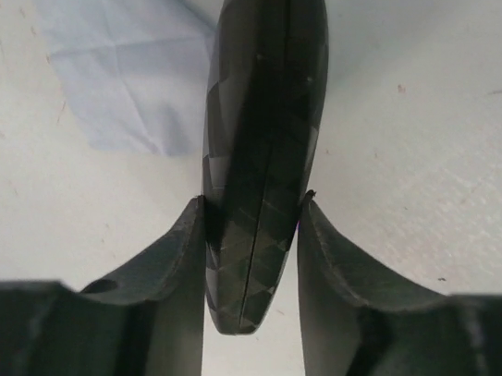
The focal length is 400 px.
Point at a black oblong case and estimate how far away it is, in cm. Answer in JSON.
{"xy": [271, 51], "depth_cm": 10.4}
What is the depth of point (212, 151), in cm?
12.6
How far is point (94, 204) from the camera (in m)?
0.28
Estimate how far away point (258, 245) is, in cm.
13.4
